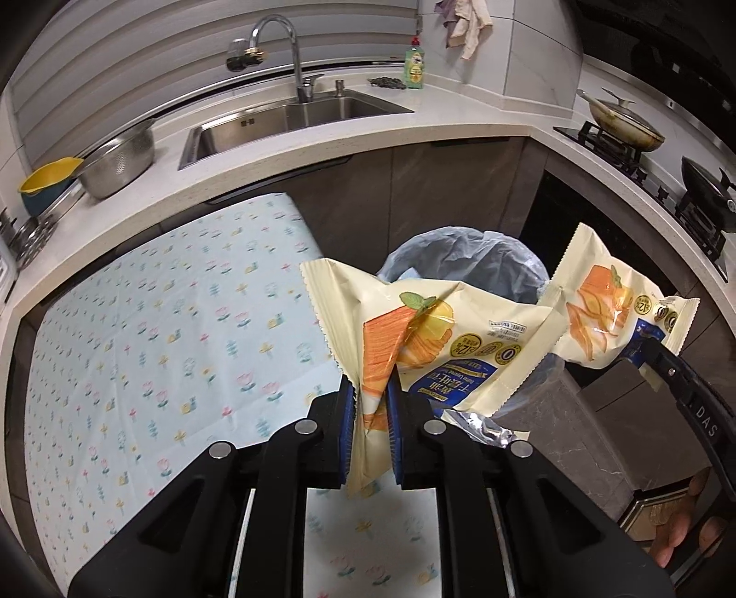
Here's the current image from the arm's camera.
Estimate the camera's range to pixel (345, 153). 50.0 cm
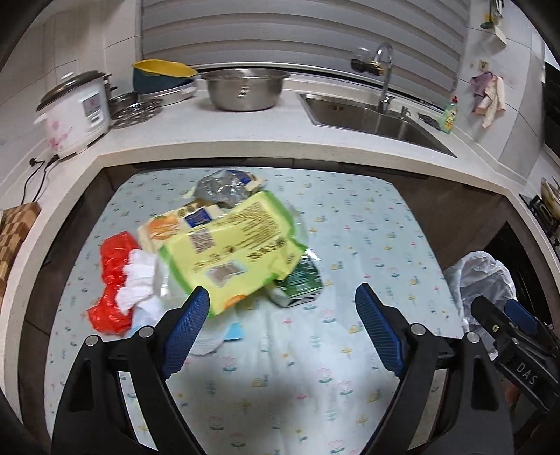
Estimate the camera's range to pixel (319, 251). 32.4 cm
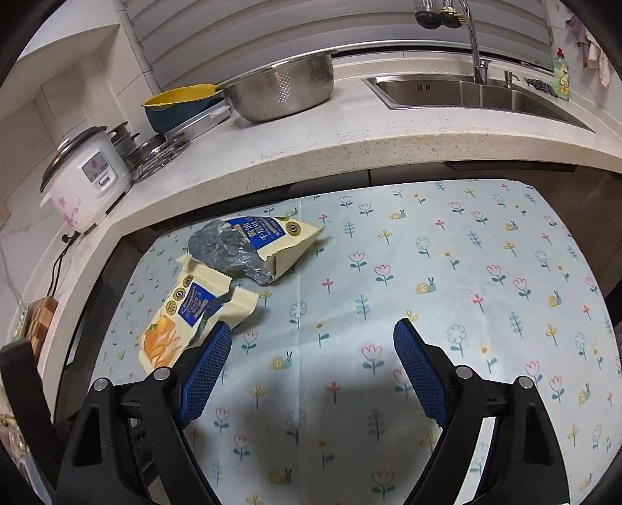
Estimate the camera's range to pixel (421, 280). 19.5 cm
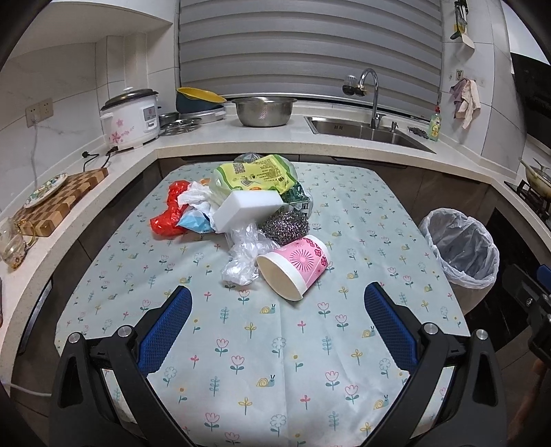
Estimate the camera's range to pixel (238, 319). 24.8 cm
